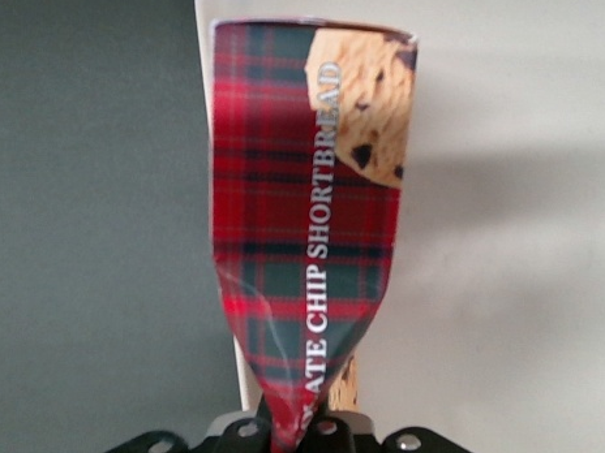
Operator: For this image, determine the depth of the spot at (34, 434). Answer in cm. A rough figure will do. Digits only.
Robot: 26
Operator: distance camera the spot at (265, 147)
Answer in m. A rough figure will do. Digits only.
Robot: 0.10
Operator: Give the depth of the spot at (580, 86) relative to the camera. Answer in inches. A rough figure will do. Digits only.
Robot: 8
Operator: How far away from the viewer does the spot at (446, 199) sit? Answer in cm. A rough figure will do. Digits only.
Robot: 21
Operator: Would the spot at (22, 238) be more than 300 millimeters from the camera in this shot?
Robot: No
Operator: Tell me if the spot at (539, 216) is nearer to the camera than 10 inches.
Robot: Yes
